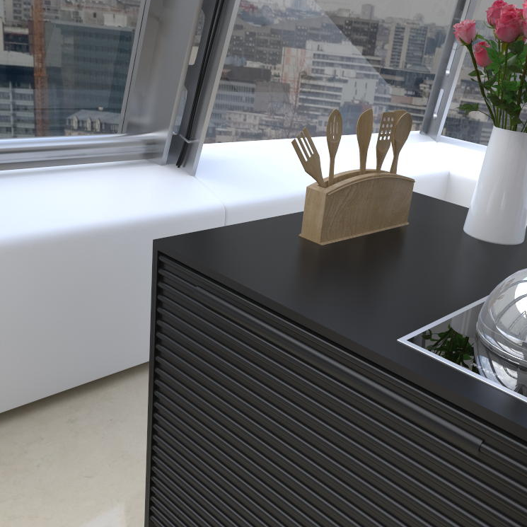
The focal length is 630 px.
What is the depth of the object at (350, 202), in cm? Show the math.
Opposite edges: (303, 216), (412, 189)
Physical span ≈ 28.2 cm
Apparent span = √((412 − 303)² + (216 − 189)²) = 112 px
Depth = focal length × physical span / apparent span = 630 × 28.2 / 112 = 158.6 cm
